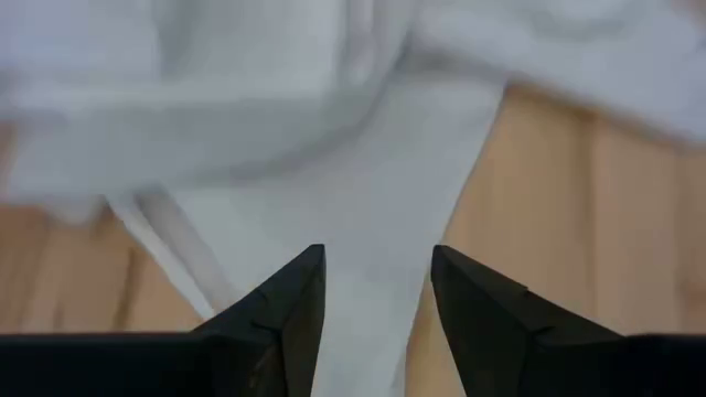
How far apart are the spot at (x=448, y=216) and the spot at (x=320, y=294) in real space, point to point in centimeters? Answer in a sentence.
Answer:
The spot at (x=448, y=216) and the spot at (x=320, y=294) are 15.2 centimetres apart.
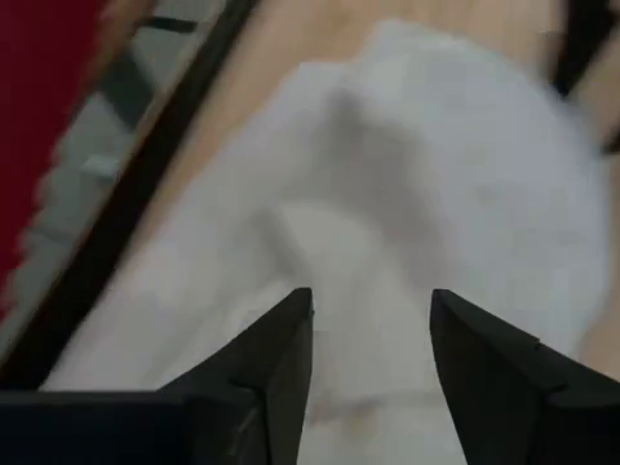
How far apart are the spot at (x=105, y=286) and the spot at (x=268, y=275) in real space, point to point in centimeters? Answer in a sentence.
Answer:
The spot at (x=105, y=286) and the spot at (x=268, y=275) are 10.5 centimetres apart.
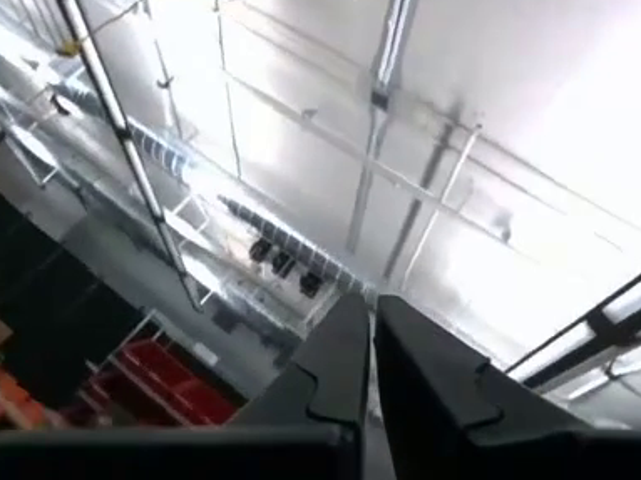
How far apart are the spot at (x=481, y=373) and the spot at (x=571, y=397) in real space, point to point in centimeters? Answer in a sentence.
Answer:
The spot at (x=481, y=373) and the spot at (x=571, y=397) are 403.5 centimetres apart.
